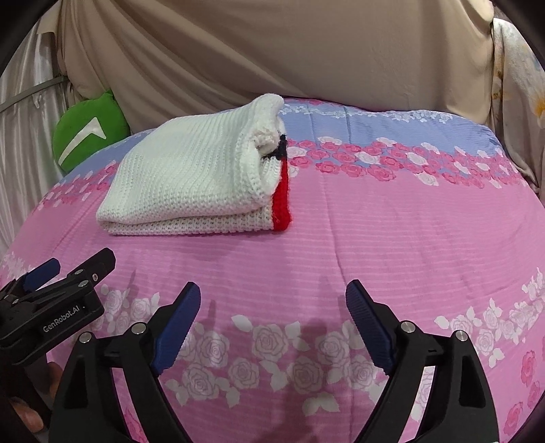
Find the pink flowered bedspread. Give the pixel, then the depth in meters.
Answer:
[391, 239], 0.175 meters

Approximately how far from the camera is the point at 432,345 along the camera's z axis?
0.189 feet

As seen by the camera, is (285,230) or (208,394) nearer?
(208,394)

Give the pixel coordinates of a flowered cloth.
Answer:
(518, 85)

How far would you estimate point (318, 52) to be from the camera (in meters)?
0.36

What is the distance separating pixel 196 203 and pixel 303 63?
470mm

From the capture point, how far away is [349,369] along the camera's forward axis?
0.11 meters

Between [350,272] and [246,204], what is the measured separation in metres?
0.10

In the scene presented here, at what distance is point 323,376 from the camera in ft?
0.36

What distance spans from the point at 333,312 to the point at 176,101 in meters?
0.71

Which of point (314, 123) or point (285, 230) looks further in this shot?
point (314, 123)

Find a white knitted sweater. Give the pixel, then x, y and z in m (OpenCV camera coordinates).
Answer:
(197, 181), at (-0.071, -0.045, 0.184)

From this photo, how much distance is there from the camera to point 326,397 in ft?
0.32

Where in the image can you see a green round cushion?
(89, 136)

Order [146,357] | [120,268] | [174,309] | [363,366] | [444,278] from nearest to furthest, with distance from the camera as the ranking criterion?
[146,357], [174,309], [363,366], [444,278], [120,268]

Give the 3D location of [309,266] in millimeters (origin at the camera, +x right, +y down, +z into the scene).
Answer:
(29, 30, 168)

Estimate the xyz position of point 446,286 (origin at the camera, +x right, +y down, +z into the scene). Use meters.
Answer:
(0.150, 0.049, 0.132)

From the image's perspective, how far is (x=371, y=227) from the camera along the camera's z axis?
0.19 m

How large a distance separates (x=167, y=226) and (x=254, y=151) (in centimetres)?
11.7

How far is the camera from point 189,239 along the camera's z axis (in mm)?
202

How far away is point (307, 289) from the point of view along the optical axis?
0.508ft
